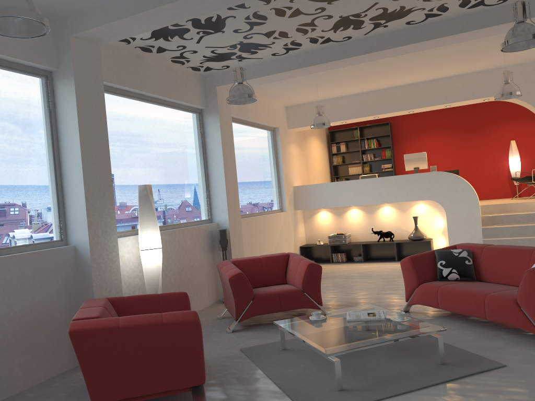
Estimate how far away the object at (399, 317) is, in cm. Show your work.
Edges: (391, 319), (410, 316)
Real size ≈ 17.2 cm
Size in the image = √((410 − 391)² + (319 − 316)²) = 19 px
Focal length ≈ 460 px
Depth = focal length × real size / size in the image = 460 × 17.2 / 19 = 416.4 cm
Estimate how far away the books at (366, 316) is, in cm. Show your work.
Edges: (346, 316), (386, 315)
Real size ≈ 37.3 cm
Size in the image = √((386 − 346)² + (316 − 315)²) = 40 px
Depth = focal length × real size / size in the image = 460 × 37.3 / 40 = 428.9 cm
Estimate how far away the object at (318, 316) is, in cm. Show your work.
Edges: (309, 317), (326, 317)
Real size ≈ 16.4 cm
Size in the image = 326 − 309 = 17 px
Depth = focal length × real size / size in the image = 460 × 16.4 / 17 = 443.8 cm
